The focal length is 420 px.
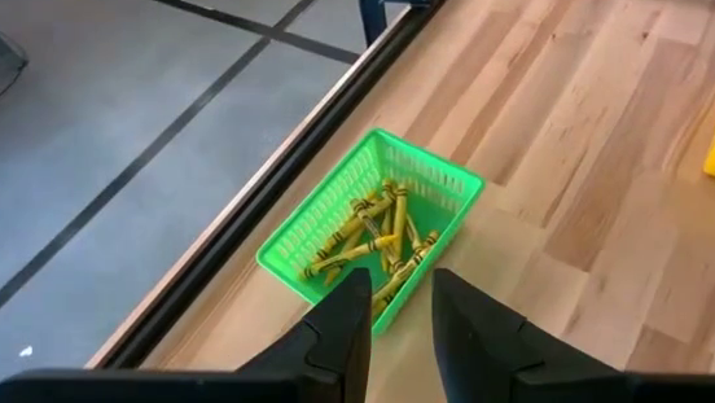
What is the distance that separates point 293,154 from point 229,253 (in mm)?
115

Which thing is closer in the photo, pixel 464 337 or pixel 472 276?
pixel 464 337

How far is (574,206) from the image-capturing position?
1.148 feet

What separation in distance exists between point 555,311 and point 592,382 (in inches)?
11.80

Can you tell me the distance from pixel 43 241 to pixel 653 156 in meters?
1.975

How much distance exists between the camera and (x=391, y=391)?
30.0cm

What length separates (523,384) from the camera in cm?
5.4

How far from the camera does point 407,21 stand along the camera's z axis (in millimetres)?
509

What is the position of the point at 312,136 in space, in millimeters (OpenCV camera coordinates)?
(-46, -66, 434)

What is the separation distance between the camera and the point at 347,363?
0.059m

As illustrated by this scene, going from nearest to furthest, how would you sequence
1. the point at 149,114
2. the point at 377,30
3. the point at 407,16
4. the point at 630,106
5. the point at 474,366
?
the point at 474,366
the point at 630,106
the point at 407,16
the point at 377,30
the point at 149,114

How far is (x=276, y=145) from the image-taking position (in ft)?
5.476

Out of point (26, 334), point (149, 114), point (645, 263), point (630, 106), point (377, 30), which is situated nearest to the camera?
point (645, 263)

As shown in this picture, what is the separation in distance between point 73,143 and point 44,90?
0.554m

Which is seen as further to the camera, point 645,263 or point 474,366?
point 645,263

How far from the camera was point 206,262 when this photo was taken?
0.374 m

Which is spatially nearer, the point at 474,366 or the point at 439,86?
the point at 474,366

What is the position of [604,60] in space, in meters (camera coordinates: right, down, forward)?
(0.257, -0.147, 0.433)

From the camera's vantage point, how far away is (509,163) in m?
0.387

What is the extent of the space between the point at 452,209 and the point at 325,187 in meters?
0.109

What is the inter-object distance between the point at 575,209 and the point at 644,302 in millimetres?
89

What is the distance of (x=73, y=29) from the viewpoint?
8.355 feet

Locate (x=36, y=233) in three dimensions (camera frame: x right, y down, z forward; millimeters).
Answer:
(-1274, 129, 1674)
